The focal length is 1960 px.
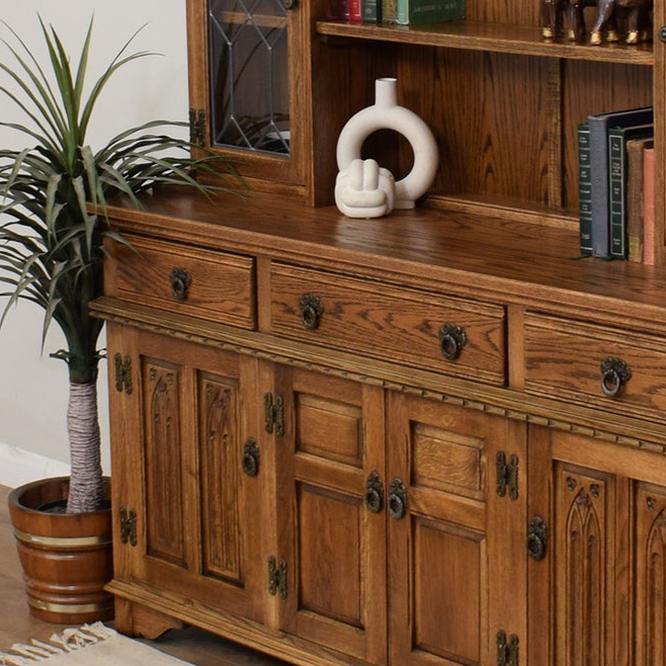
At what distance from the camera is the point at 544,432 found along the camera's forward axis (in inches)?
126

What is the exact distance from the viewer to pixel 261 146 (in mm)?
3969

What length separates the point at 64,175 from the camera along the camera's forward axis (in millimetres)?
3982

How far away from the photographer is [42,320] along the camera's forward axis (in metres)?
5.16

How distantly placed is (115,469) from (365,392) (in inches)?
31.9

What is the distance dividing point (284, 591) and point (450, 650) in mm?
425

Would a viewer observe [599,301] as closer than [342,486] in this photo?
Yes

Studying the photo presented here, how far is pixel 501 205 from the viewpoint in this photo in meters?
3.73

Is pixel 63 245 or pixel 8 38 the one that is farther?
pixel 8 38

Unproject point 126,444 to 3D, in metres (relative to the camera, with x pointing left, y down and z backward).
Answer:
(0.42, 0.23, -4.06)

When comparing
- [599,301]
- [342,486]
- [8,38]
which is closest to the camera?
[599,301]

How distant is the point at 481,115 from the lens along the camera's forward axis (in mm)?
3834

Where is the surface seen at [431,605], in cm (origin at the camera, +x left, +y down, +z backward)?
(-17, 48, -348)

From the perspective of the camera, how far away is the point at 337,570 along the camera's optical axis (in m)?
3.65

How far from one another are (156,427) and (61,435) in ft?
3.57

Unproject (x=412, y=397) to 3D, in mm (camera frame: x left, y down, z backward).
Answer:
(-138, 111, -3422)

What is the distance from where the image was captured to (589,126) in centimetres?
331

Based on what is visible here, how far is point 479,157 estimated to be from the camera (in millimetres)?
3854

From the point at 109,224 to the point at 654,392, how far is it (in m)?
1.39

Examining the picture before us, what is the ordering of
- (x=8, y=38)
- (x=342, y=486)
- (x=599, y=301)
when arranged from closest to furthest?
(x=599, y=301) < (x=342, y=486) < (x=8, y=38)

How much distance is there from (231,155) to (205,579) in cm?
85

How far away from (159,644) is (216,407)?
556mm
